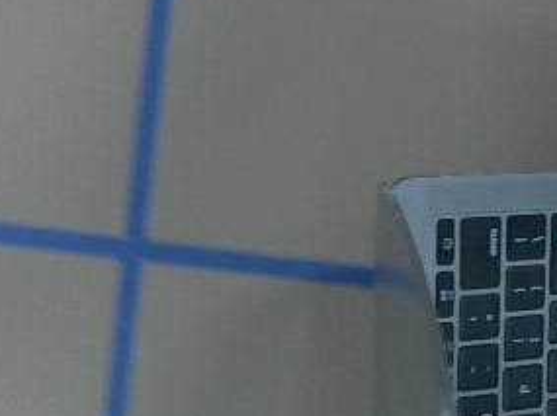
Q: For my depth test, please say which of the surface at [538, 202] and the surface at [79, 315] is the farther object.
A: The surface at [79, 315].
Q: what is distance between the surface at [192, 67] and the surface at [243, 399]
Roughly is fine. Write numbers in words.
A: Six inches.
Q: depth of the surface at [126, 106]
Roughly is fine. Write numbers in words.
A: Sixteen inches.
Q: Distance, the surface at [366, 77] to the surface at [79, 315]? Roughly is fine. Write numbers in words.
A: Seven inches.
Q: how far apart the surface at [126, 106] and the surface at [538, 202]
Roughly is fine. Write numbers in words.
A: Eight inches.
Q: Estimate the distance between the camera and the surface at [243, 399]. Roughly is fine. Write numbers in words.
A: Seventeen inches.
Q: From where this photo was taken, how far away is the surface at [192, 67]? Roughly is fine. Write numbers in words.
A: Sixteen inches.
